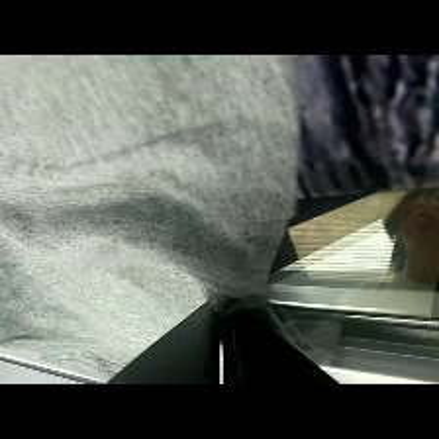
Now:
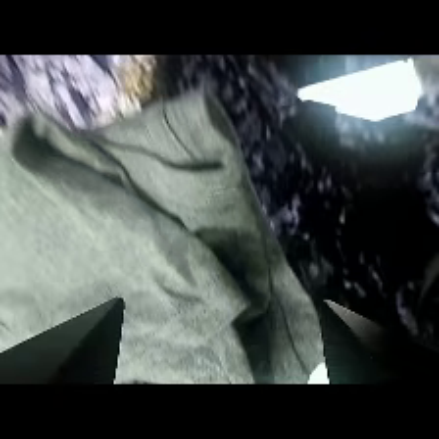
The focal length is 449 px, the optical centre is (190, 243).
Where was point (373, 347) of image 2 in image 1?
on the gripper
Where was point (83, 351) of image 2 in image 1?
on the gripper
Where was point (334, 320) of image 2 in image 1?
on the gripper
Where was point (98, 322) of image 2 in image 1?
on the gripper
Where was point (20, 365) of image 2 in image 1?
on the gripper
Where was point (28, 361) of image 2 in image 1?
on the gripper
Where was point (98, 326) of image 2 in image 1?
on the gripper
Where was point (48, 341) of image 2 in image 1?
on the gripper
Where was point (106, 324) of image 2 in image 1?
on the gripper
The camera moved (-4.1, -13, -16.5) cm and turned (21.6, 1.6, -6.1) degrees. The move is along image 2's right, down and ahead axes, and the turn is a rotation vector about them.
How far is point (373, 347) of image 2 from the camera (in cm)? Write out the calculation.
In image 1: it moves with the camera, so can't triangulate
Depth ≈ 12.0 cm
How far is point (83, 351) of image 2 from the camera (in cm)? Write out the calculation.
In image 1: it moves with the camera, so can't triangulate
Depth ≈ 12.7 cm
